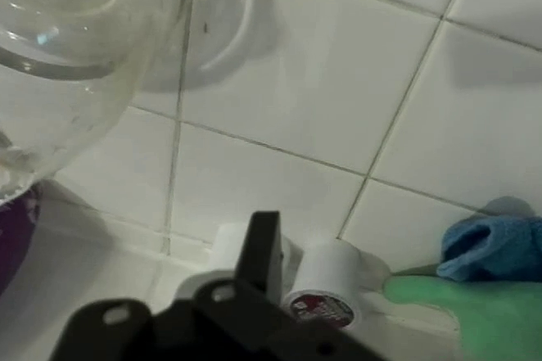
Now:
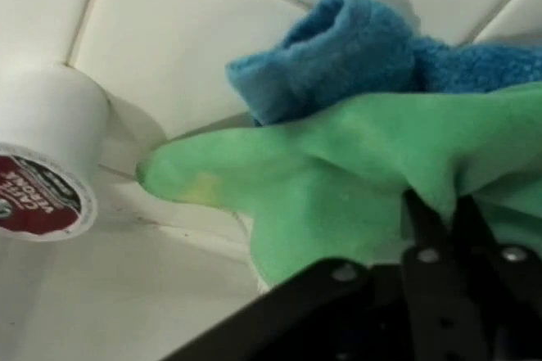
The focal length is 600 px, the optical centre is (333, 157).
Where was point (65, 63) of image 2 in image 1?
[337, 237]
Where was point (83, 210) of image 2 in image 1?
[354, 318]
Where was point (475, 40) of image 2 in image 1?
out of view
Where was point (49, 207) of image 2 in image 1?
[338, 317]
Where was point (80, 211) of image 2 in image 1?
[353, 319]
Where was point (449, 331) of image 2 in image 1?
on the gripper
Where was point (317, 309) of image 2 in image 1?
on the gripper
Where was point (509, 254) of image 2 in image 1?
on the gripper
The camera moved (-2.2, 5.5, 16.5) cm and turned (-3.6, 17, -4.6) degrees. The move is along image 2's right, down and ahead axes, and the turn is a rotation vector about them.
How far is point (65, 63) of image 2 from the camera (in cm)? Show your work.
Match in image 1: (337, 237)
Lens distortion: small
With the camera's turn undone = (337, 237) rotated by (3.6, -17, 4.6) degrees = (149, 194)
Shift in y = 194 − 63 = 131 px
Pixels from centre = 194 − 157 = 37 px
Depth = (focal length × move down − pixels from centre × move ahead) ÷ shift = (600 × 5.5 − 37 × 16.5) ÷ 131 = (3300 − 610.5) ÷ 131 = 2689.5 ÷ 131 = 20.5 cm
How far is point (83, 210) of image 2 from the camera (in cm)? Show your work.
Match in image 1: (354, 318)
Lens distortion: small
With the camera's turn undone = (354, 318) rotated by (3.6, -17, 4.6) degrees = (161, 277)
Shift in x = 161 − 83 = 78 px
Pixels from centre = 161 − 333 = -172 px
Depth = (focal length × move right − pixels from centre × move ahead) ÷ shift = (600 × (-2.2) − (-172) × 16.5) ÷ 78 = (-1320 − (-2838)) ÷ 78 = 1518 ÷ 78 = 19.5 cm
